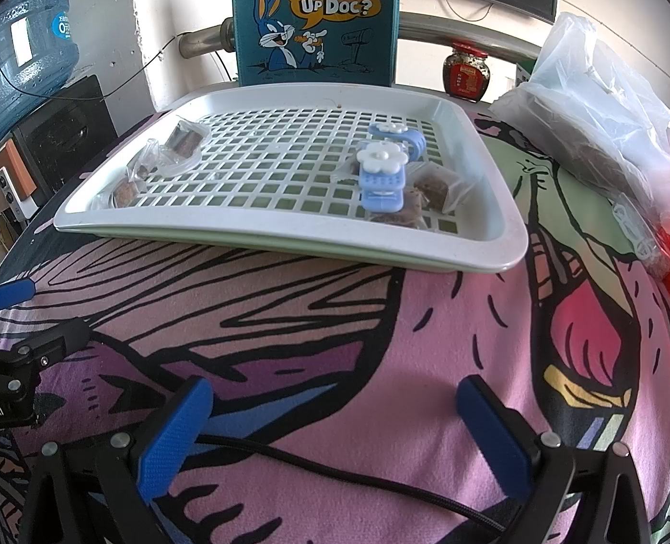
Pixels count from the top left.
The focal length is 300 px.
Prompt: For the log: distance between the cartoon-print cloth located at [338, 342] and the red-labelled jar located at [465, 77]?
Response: roughly 479 millimetres

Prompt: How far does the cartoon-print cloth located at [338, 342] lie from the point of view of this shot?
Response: roughly 124 millimetres

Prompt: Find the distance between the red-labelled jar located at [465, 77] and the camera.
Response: roughly 370 millimetres

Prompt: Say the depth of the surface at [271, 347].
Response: roughly 122 millimetres

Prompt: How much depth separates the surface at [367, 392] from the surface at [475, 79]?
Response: roughly 256 millimetres

